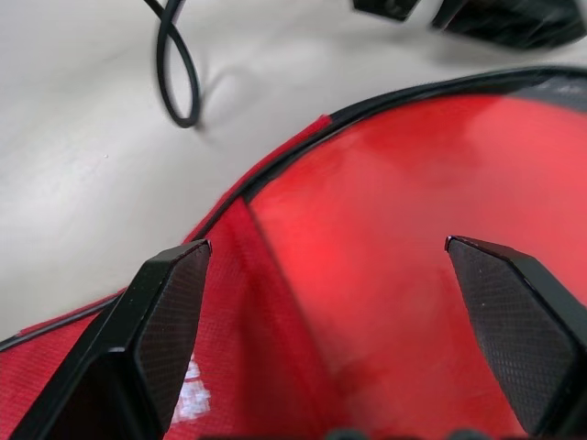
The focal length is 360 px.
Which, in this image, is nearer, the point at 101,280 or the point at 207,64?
the point at 101,280

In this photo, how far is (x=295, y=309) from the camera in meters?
0.12

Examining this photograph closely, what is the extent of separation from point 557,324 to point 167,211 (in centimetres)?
13.6

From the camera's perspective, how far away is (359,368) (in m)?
0.11

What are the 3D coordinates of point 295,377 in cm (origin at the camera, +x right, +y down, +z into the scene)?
(0.2, 4.8, 10.9)

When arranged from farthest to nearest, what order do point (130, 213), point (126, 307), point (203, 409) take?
point (130, 213)
point (203, 409)
point (126, 307)

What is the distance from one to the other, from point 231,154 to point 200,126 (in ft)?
0.09

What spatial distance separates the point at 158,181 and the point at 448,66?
0.491 ft

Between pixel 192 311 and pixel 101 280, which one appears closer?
pixel 192 311

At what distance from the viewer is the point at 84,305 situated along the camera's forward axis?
0.14 metres

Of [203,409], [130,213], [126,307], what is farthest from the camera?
[130,213]

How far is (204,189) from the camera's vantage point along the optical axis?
0.16 metres

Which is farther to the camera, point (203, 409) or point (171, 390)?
point (203, 409)

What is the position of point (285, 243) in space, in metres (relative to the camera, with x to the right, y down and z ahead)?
(-0.001, 0.009, 0.136)

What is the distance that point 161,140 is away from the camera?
17.8 cm

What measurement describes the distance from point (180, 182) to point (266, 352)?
8.6 cm

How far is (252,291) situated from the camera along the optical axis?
12.5 centimetres

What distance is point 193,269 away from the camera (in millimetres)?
90

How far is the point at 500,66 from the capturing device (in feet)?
0.56

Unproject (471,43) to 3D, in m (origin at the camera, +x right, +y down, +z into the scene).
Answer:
(0.093, -0.089, 0.181)

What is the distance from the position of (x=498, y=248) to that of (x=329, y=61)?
14.1 cm

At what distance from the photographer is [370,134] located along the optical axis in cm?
16.1

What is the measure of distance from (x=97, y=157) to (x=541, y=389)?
191 mm
